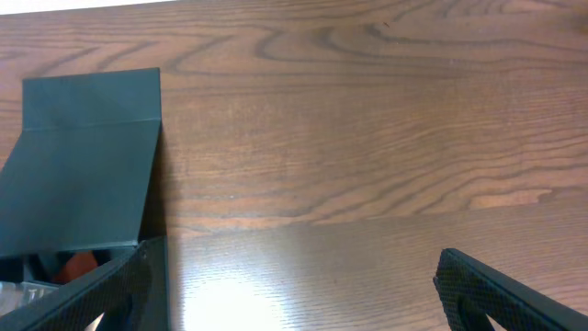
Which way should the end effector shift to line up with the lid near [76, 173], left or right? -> left
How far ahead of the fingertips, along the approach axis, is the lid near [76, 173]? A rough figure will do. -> about 11 in
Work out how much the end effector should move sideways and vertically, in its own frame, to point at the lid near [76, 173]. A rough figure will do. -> left by 11 in / down by 4 in
